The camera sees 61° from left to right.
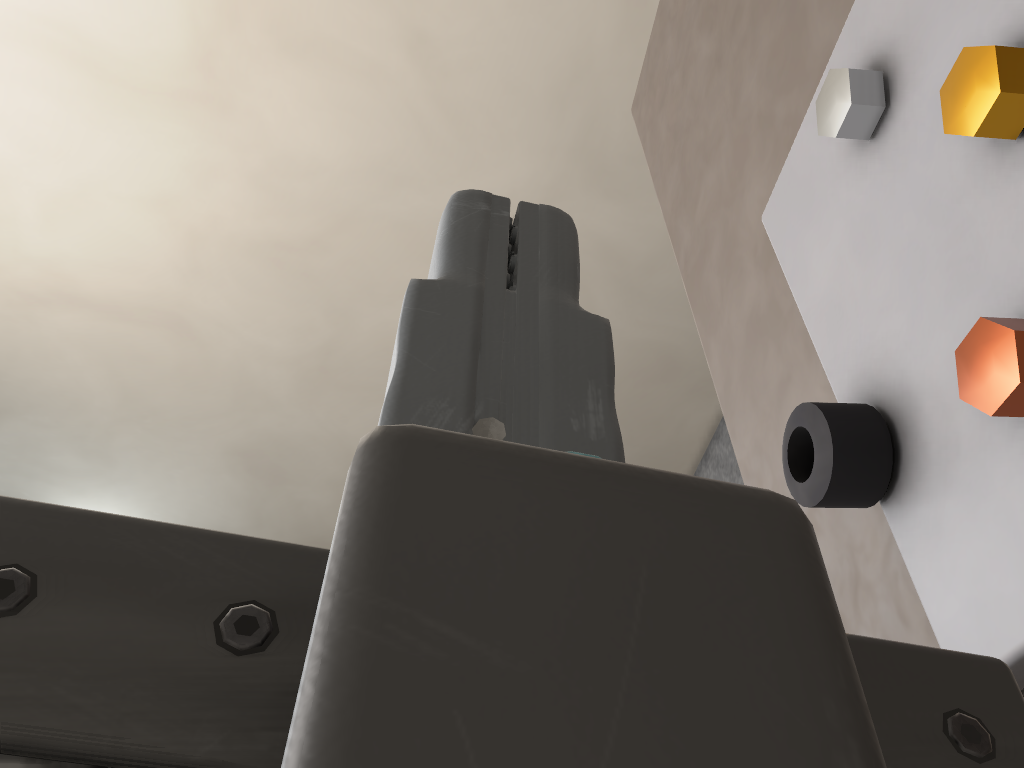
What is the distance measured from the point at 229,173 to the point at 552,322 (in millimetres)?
1852

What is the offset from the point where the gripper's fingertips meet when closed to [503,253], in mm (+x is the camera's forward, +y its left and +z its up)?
(-23, -1, -1)

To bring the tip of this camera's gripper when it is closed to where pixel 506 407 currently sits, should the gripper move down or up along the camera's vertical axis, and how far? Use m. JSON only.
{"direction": "down", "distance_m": 0.024}

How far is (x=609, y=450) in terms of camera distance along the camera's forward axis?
105 millimetres

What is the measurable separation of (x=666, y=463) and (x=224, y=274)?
144.6 centimetres

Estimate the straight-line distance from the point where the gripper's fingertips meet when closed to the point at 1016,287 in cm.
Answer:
27.1

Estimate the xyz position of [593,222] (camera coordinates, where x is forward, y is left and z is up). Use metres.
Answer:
(1.998, -0.186, 0.368)

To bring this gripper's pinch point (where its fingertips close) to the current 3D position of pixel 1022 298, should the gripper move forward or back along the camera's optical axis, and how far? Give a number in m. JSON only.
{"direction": "forward", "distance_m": 0.181}

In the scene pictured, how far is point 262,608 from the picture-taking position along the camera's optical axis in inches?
2.69

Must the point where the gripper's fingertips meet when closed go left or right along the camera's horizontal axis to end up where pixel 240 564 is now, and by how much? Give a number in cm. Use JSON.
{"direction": "left", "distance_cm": 1.9}

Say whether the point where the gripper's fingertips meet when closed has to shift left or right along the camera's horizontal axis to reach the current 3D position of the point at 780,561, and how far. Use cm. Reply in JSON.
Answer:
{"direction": "right", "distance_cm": 1.9}

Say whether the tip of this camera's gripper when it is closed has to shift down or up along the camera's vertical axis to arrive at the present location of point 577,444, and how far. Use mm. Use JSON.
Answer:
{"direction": "down", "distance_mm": 29}

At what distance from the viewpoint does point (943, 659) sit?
8.1cm

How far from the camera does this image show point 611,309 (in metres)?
2.21

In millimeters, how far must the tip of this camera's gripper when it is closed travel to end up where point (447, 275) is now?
32

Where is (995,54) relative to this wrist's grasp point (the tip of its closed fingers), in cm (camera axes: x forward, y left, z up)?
(17.0, -18.3, 10.1)

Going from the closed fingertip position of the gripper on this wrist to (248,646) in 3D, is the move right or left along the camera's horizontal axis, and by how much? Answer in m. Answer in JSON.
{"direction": "left", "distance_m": 0.017}

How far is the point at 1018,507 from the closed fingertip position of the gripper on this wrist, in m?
0.28

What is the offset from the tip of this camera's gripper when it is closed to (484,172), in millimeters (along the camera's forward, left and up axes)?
(1715, 56, 430)
